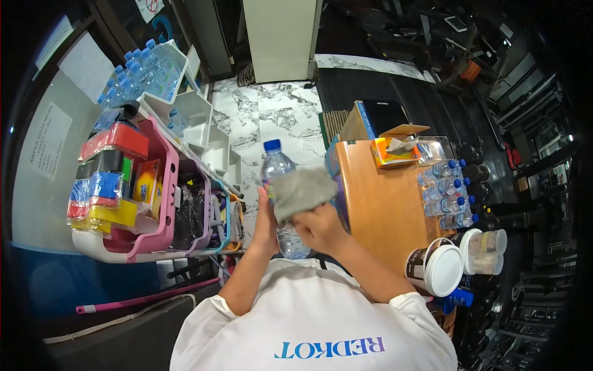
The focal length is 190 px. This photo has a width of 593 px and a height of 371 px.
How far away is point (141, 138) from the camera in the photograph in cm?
33.6

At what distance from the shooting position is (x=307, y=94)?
5.484 ft

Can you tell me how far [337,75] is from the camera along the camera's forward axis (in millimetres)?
1732

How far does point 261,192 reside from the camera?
0.33m

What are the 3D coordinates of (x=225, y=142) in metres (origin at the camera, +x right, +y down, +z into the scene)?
(-0.442, -0.335, 1.122)

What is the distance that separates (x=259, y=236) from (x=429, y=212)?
2.482 feet

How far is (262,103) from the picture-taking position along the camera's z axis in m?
1.65

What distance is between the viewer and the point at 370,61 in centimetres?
184.4

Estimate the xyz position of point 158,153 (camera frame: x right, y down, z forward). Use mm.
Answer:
(-394, -119, 438)

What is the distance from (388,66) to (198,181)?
248.0 cm

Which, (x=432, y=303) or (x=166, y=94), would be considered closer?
(x=166, y=94)

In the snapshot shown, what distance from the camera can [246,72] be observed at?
5.615ft

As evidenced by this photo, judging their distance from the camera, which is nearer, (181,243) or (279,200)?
(279,200)

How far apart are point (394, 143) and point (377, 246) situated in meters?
0.40

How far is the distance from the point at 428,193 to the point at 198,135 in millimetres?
1135

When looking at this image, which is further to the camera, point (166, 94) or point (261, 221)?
point (166, 94)

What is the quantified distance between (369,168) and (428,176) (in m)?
0.29

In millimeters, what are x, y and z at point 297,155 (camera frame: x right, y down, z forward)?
(27, -331, 1581)

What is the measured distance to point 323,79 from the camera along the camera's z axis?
5.719ft

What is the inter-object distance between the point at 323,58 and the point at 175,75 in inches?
78.11

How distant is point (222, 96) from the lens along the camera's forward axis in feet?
5.53

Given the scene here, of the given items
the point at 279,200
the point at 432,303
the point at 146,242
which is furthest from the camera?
the point at 432,303

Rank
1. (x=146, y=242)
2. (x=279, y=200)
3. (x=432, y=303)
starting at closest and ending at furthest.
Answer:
(x=279, y=200)
(x=146, y=242)
(x=432, y=303)
